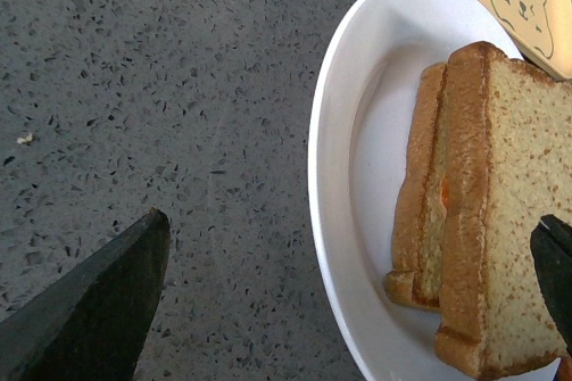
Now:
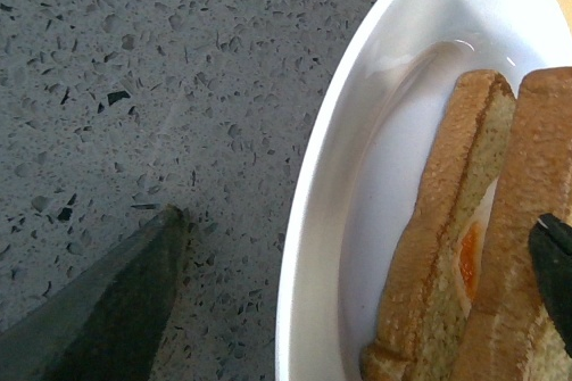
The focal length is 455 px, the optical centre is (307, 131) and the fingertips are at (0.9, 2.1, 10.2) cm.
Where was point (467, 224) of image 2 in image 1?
[444, 172]
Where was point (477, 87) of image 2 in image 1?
[434, 76]
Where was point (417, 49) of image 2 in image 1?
[377, 56]
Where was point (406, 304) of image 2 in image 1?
[408, 234]
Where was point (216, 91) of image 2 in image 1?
[249, 99]
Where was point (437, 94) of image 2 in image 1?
[406, 87]
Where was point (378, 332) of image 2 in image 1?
[393, 263]
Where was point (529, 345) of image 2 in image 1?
[481, 223]
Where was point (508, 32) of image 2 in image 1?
[447, 34]
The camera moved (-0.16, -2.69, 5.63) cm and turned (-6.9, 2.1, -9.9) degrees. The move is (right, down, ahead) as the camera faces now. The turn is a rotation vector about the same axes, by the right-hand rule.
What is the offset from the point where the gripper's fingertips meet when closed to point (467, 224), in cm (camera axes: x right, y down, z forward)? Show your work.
Same point in image 1: (444, 172)
Lens distortion: small
Without the rotation = (444, 172) rotated by (6.9, -2.1, 9.9) degrees = (421, 138)
Parallax in y = 138 − 224 = -86 px
Pixels from centre = 138 − 131 = 7 px
Depth = (focal length × move down − pixels from centre × move ahead) ÷ parallax = (455 × (-2.69) − 7 × 5.63) ÷ (-86) = (-1223.95 − 39.41) ÷ (-86) = -1263.36 ÷ (-86) = 14.7 cm
Right of the camera = (x − centre x) × depth ÷ focal length = (467 − 307) × 14.7 ÷ 455 = 5.2 cm
Down from the camera = (y − centre y) × depth ÷ focal length = (224 − 131) × 14.7 ÷ 455 = 3.0 cm
Offset = (right, down, depth) − fingertips = (5.2, 3.0, 14.7) − (0.9, 2.1, 10.2) = (4.3, 0.9, 4.5) cm
Would closing now pinch that exact spot? no
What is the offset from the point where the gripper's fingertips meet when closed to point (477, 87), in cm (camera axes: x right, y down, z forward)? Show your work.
Same point in image 1: (434, 76)
Lens distortion: small
Without the rotation = (434, 76) rotated by (6.9, -2.1, 9.9) degrees = (431, 42)
Parallax in x = 431 − 477 = -46 px
Pixels from centre = 431 − 307 = 124 px
Depth = (focal length × move right − pixels from centre × move ahead) ÷ parallax = (455 × (-0.16) − 124 × 5.63) ÷ (-46) = (-72.8 − 698.12) ÷ (-46) = -770.92 ÷ (-46) = 16.8 cm
Right of the camera = (x − centre x) × depth ÷ focal length = (477 − 307) × 16.8 ÷ 455 = 6.3 cm
Down from the camera = (y − centre y) × depth ÷ focal length = (87 − 131) × 16.8 ÷ 455 = -1.6 cm
Offset = (right, down, depth) − fingertips = (6.3, -1.6, 16.8) − (0.9, 2.1, 10.2) = (5.4, -3.7, 6.6) cm
Would closing now pinch that exact spot? no
